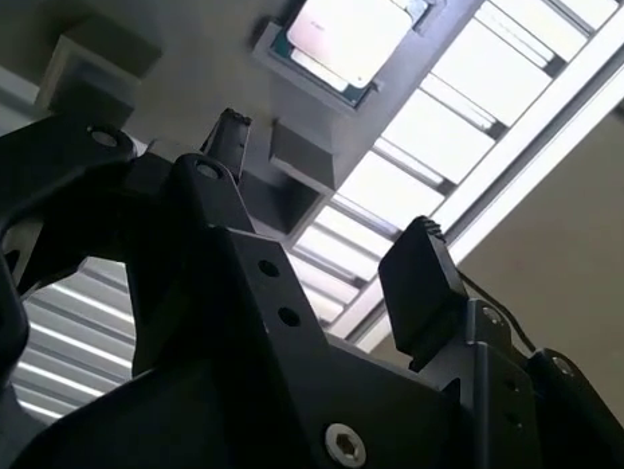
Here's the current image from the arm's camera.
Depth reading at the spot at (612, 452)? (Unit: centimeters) 9.3 cm from the camera.
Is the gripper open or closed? Open.
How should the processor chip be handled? Hold it gently by its edges and avoid touching the contacts underneath.
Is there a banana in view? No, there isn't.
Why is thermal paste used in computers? To help carry heat from the processor to its cooler.
